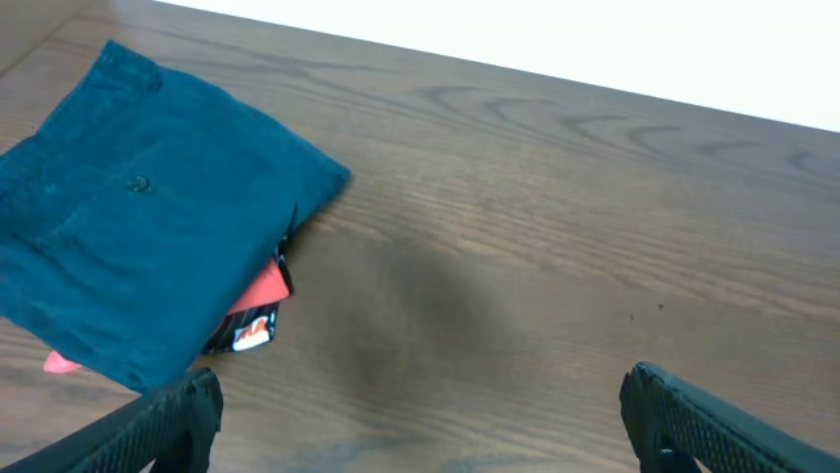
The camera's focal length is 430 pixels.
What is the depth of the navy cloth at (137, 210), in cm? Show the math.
Physical size ≈ 24.4 cm
Edge pixels: (33, 332), (233, 99)
Apparent size = sqrt((233 - 33)^2 + (332 - 99)^2) = 307 px
Distance from the camera = focal length * physical size / apparent size = 430 * 24.4 / 307 = 34.2 cm
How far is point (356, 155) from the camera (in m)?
0.512
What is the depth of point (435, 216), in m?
0.474
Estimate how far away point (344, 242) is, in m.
0.443
